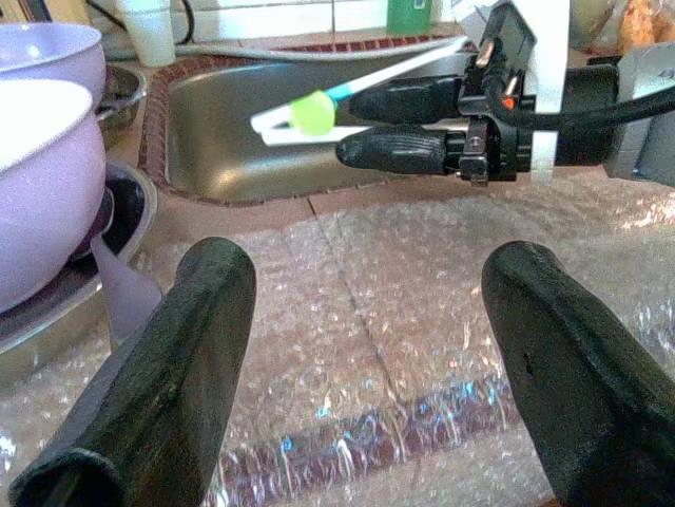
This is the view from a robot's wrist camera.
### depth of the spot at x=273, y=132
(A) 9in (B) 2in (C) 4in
A

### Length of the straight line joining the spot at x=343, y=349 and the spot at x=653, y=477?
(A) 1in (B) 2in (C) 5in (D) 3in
C

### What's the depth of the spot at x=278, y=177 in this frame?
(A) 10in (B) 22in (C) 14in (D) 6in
B

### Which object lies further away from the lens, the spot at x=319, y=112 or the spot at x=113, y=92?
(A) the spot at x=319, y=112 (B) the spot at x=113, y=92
B

